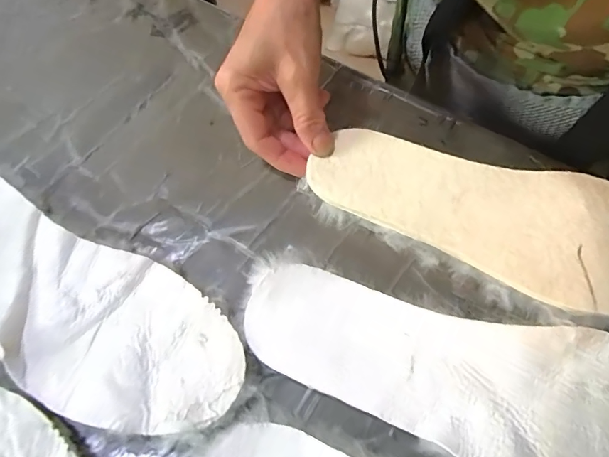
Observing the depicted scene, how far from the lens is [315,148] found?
29.3cm

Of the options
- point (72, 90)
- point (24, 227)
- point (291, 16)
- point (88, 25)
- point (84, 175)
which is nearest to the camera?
point (291, 16)

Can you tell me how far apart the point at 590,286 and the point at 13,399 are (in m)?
0.32

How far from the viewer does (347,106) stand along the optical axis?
13.32 inches

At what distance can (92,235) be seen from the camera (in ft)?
0.97

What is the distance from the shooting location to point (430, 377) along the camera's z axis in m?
0.23

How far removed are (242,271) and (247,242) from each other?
0.02m

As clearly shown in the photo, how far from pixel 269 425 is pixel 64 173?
234mm

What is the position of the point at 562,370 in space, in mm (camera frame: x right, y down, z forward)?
(135, 74, 220)

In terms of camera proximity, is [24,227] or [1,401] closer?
[1,401]

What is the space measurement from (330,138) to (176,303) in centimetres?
14.6

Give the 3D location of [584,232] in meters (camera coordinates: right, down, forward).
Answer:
(0.167, 0.002, 0.247)

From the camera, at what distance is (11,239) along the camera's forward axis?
28.5cm

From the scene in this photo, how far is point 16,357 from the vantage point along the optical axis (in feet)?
0.82

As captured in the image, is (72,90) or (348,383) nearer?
(348,383)

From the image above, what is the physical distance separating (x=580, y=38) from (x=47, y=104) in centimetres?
38.2

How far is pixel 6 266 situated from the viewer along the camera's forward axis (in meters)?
0.28

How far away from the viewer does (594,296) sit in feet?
0.75

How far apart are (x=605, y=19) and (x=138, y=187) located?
0.971 ft

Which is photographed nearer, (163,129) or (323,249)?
(323,249)

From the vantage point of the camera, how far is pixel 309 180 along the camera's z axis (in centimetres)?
29.2

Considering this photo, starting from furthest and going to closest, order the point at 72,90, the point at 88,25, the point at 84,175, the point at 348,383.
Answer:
the point at 88,25, the point at 72,90, the point at 84,175, the point at 348,383

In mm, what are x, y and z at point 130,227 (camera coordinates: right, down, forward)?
(-117, -2, 301)
